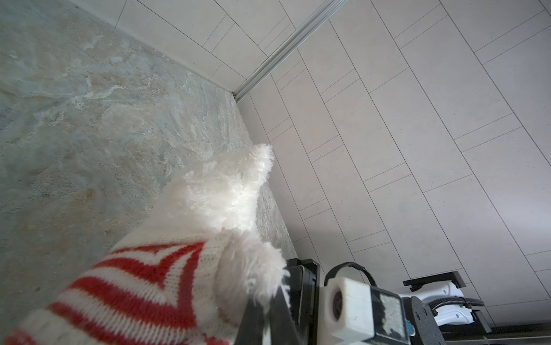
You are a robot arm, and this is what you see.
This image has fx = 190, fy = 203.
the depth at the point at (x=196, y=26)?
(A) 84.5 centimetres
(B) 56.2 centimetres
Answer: B
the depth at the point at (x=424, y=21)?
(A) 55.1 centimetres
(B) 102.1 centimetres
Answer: A
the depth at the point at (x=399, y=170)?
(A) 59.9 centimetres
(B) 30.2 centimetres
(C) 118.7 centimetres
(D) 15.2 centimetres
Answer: A
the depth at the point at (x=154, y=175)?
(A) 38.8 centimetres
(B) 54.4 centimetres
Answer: A
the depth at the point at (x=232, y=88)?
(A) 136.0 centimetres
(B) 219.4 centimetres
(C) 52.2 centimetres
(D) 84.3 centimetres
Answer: D
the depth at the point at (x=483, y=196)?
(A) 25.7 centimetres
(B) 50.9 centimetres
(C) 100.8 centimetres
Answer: B
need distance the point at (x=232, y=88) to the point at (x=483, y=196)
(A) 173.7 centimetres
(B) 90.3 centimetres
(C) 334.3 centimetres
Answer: B
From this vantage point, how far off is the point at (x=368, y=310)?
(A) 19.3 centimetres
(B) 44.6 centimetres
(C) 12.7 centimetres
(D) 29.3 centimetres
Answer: C
